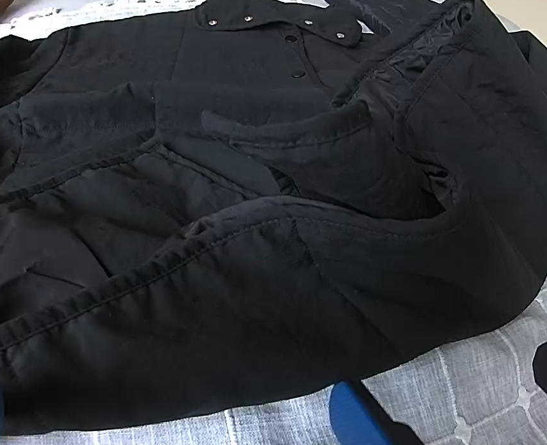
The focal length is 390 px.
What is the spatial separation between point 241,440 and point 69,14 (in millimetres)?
727

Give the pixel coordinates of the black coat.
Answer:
[180,202]

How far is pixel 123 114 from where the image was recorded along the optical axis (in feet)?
1.106

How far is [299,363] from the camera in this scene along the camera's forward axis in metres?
0.180

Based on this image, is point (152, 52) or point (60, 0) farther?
point (60, 0)

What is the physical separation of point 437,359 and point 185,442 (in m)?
0.181

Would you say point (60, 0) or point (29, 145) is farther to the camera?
point (60, 0)

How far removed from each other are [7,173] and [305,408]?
0.301 metres

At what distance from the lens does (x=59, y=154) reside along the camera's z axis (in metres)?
0.301

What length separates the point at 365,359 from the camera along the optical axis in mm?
196

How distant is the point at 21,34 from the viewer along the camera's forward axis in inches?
20.15

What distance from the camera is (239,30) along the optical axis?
0.492 meters

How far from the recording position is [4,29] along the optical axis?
530 mm

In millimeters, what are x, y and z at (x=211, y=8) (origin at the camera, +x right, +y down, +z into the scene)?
(-71, -322, 523)

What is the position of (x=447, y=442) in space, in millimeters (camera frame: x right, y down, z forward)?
(124, 132, 210)

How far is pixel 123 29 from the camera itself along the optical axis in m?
0.472

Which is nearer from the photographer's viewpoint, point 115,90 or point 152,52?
point 115,90

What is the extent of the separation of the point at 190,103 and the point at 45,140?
13.8 centimetres
